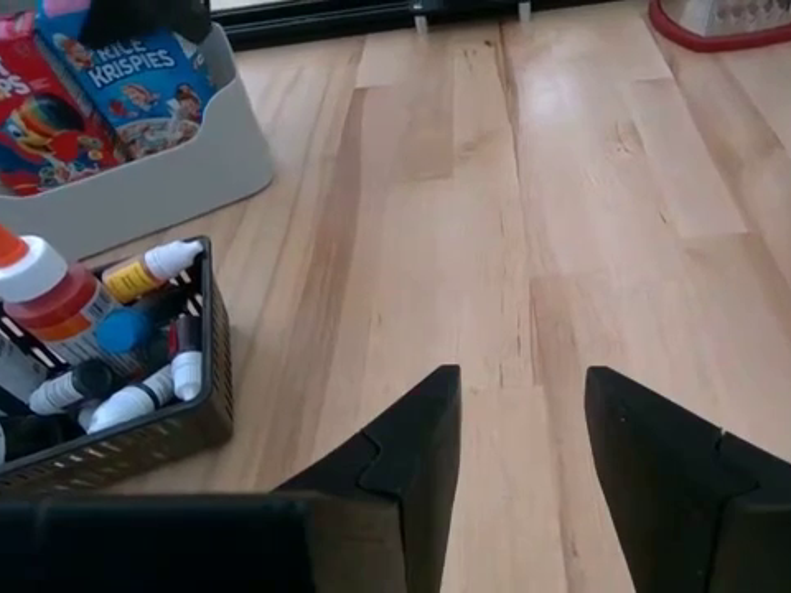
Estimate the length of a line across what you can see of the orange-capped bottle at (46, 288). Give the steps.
Real span ~ 3.3 cm
Edges: (20, 323), (67, 262)
Span in pixels = sqrt((67 - 20)**2 + (323 - 262)**2) = 77 px
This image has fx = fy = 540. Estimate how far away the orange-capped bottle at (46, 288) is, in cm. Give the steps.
Distance = focal length * real span / span in pixels = 540 * 3.3 / 77 = 23.1 cm
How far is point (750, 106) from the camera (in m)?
0.403
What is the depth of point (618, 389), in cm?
9.1
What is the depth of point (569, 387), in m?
0.263
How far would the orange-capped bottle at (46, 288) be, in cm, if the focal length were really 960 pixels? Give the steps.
Distance = focal length * real span / span in pixels = 960 * 3.3 / 77 = 41.1 cm
